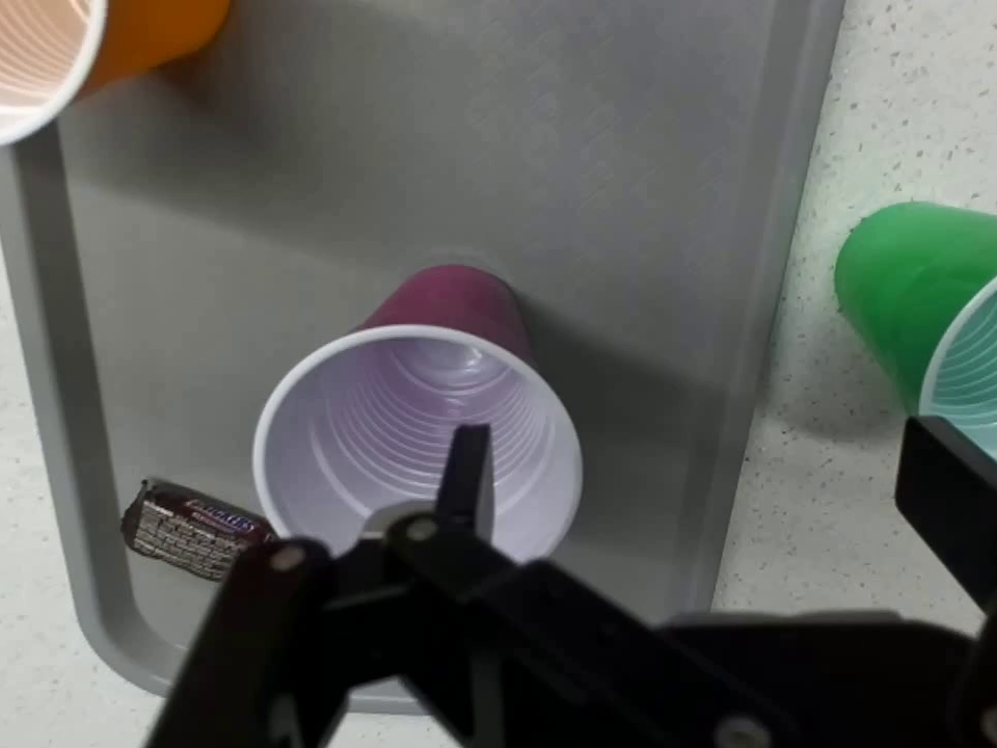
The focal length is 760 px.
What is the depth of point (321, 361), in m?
0.199
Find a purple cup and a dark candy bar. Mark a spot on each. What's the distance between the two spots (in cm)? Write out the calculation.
Purple cup: at (429, 372), depth ≈ 33.2 cm
Dark candy bar: at (185, 528), depth ≈ 33.3 cm
Gap across the image ≈ 12.7 cm
Depth gap = 33.3 - 33.2 = 0.1 cm
Distance = √(gap across the image² + depth gap²) = √(12.7² + 0.1²) = 12.7 cm
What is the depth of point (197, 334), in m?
0.324
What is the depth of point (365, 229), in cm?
30.7
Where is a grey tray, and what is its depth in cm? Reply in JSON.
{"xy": [559, 141], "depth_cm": 29.5}
